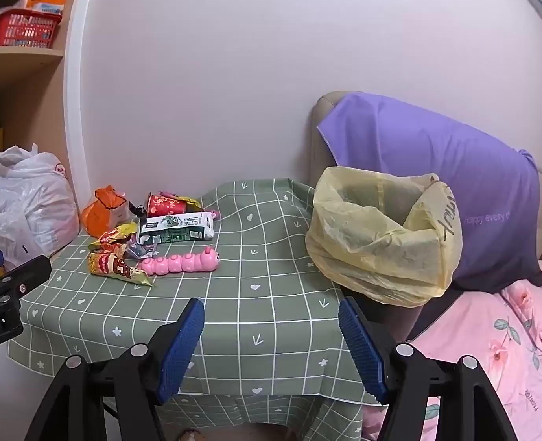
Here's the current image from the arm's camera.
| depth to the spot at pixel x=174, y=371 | 6.7 centimeters |
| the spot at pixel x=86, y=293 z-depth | 30.3 centimeters |
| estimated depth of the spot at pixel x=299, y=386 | 29.1 centimeters |
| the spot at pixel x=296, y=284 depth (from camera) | 35.4 centimeters |
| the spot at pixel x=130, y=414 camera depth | 4.0 centimeters |
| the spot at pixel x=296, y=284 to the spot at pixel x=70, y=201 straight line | 54.2 centimeters |
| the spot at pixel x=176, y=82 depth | 47.3 centimeters |
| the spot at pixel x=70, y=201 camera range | 43.1 centimeters |
